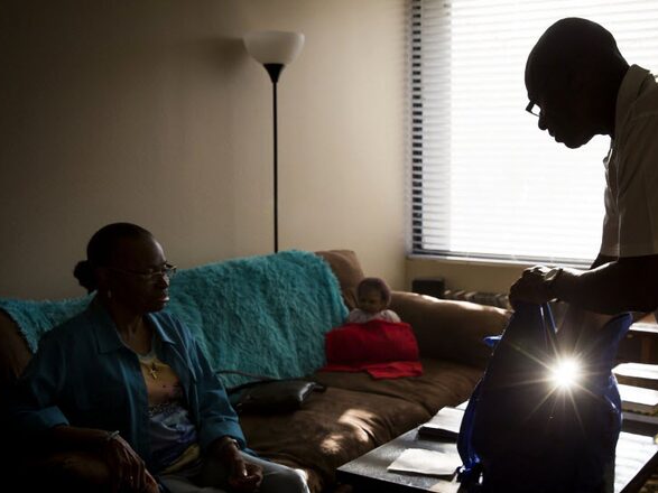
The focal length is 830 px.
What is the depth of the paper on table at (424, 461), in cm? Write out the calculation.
Opposite edges: (395, 459), (460, 467)
Actual size ≈ 13.8 cm
Size in the image = √((460 - 395)² + (467 - 459)²) = 65 px
Depth = focal length × actual size / size in the image = 830 × 13.8 / 65 = 176.2 cm
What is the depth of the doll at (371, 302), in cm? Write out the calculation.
Opposite edges: (348, 320), (401, 320)
Actual size ≈ 21.2 cm
Size in the image = 401 - 348 = 53 px
Depth = focal length × actual size / size in the image = 830 × 21.2 / 53 = 332.0 cm
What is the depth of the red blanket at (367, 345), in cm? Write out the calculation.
Opposite edges: (324, 349), (419, 349)
Actual size ≈ 36.5 cm
Size in the image = 419 - 324 = 95 px
Depth = focal length × actual size / size in the image = 830 × 36.5 / 95 = 318.9 cm
